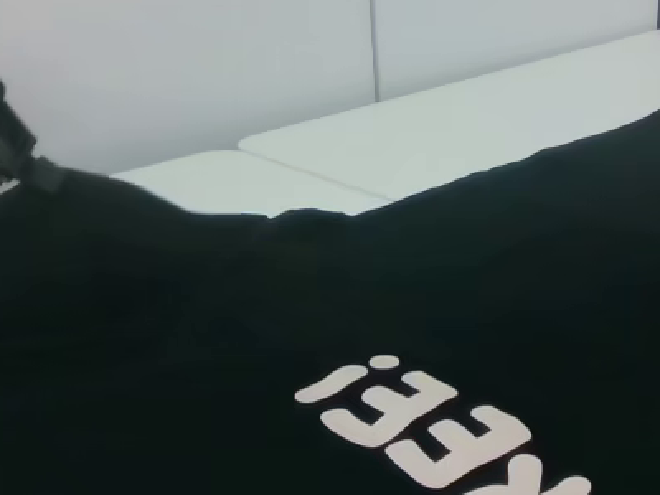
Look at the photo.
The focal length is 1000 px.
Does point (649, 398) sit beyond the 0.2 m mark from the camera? Yes
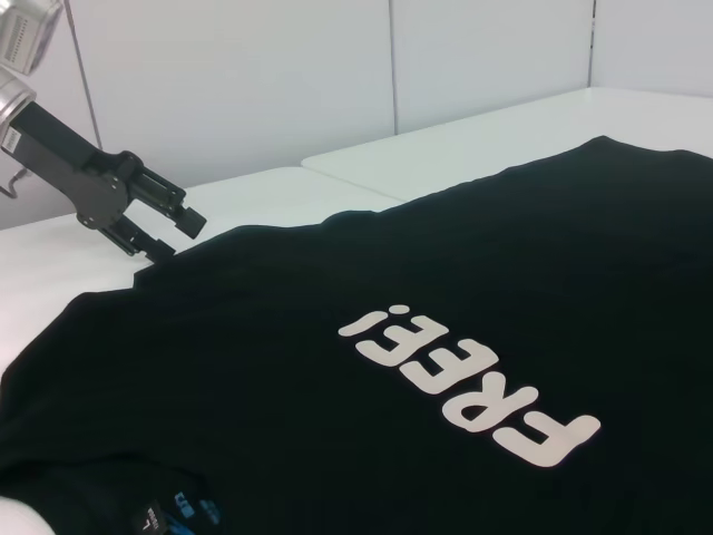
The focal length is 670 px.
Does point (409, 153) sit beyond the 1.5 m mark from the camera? No
